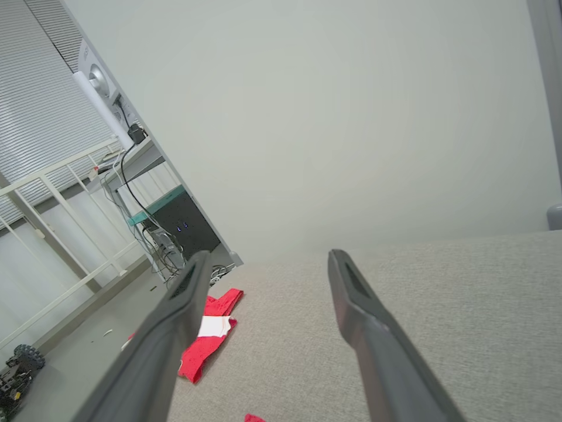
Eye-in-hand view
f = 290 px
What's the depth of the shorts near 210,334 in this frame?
41.8 cm
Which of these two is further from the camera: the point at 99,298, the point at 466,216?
the point at 99,298
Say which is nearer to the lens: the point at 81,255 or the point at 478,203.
the point at 478,203
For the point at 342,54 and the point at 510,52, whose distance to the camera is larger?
the point at 342,54
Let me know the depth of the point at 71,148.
219.7 cm
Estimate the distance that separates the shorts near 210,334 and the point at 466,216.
55.4 cm
